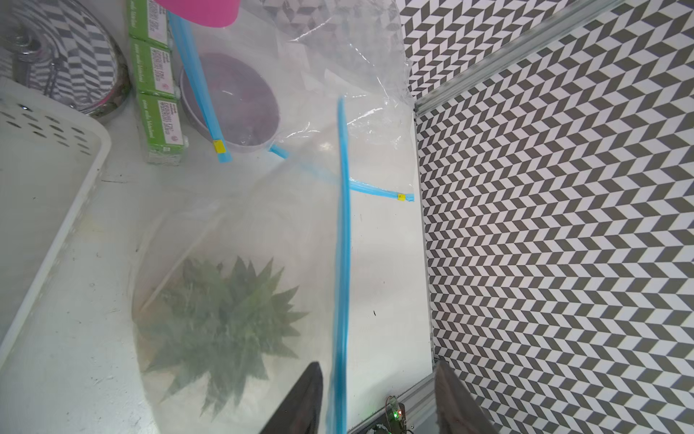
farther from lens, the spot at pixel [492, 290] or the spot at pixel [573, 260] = spot at pixel [492, 290]
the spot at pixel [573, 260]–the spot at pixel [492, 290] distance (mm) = 187
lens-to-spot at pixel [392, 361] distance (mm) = 554
